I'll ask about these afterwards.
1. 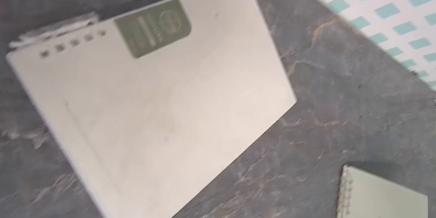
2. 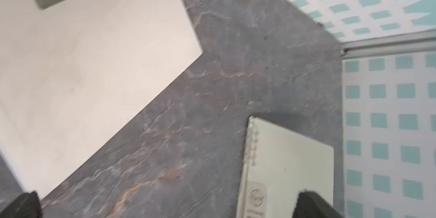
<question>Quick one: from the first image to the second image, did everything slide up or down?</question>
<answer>up</answer>
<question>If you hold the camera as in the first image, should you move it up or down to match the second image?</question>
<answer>down</answer>
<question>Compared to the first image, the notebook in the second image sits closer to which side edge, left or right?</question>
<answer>left</answer>
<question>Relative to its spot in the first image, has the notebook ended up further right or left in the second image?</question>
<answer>left</answer>
